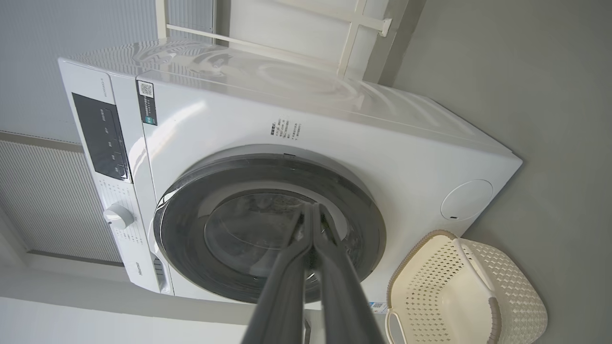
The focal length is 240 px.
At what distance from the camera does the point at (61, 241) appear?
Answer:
56.0 inches
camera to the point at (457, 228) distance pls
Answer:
19.7 inches
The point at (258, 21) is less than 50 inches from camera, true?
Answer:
Yes
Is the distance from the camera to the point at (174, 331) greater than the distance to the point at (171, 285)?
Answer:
Yes
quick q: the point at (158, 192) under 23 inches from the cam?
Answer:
Yes
